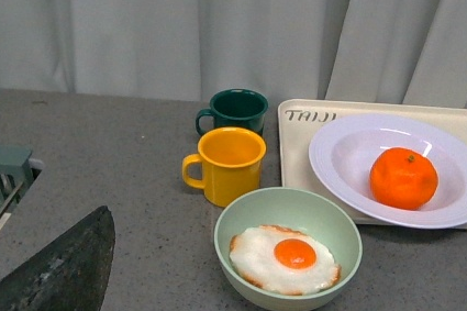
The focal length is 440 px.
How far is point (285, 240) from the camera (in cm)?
44.2
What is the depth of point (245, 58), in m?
0.688
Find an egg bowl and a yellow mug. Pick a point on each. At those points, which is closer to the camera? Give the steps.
Egg bowl: at (293, 208), depth ≈ 46.2 cm
Yellow mug: at (230, 153), depth ≈ 53.1 cm
Depths: 46.2 < 53.1
Answer: egg bowl
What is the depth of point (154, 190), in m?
0.536
